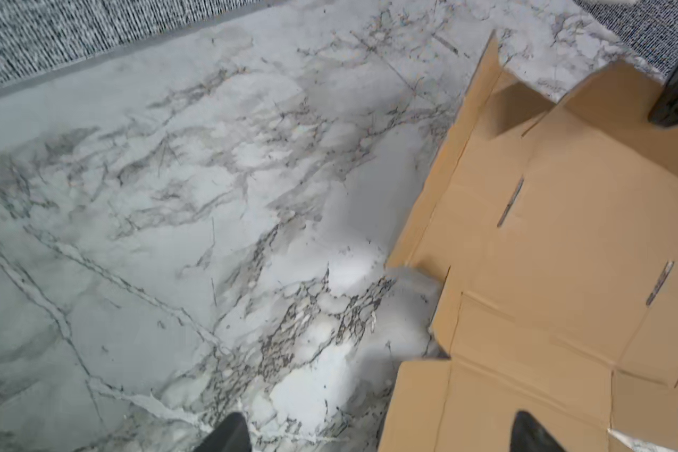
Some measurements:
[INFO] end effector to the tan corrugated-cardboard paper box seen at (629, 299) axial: 16.7 centimetres
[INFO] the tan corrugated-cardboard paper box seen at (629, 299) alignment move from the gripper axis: Right 20.4 centimetres, down 8.9 centimetres
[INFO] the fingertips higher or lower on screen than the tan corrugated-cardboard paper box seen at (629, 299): Lower
